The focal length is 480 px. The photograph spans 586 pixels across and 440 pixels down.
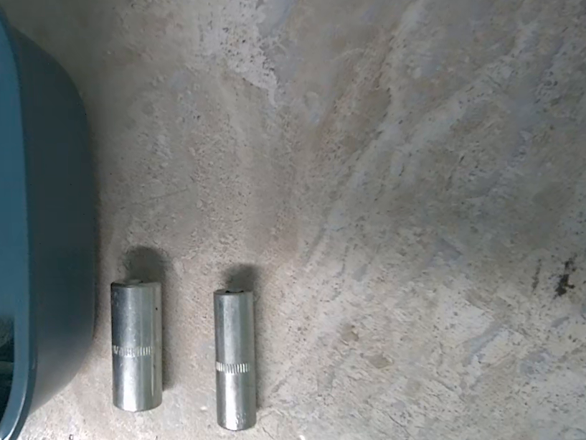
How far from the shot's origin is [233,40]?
0.18 meters

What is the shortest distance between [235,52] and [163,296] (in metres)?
0.09

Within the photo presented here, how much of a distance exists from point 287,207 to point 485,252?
6.4cm

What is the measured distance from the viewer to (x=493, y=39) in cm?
17.6

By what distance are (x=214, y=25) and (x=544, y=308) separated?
14.1 centimetres

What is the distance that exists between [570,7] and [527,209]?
0.06 metres

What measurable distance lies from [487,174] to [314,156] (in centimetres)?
5.4

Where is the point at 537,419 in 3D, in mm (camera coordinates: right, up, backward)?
(76, -61, -178)

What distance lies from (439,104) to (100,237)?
0.423ft

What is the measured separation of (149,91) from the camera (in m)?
0.18

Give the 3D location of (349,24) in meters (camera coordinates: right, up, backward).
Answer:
(0.016, 0.061, -0.178)

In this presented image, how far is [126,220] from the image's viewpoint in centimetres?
18.5

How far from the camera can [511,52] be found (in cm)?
17.6

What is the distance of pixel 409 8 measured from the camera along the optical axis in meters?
0.18

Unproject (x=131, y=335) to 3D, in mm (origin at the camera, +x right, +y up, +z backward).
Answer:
(-59, -40, -168)

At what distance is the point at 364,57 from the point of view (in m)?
0.18

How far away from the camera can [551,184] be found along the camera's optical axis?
176 mm

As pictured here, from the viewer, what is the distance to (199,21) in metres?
0.18
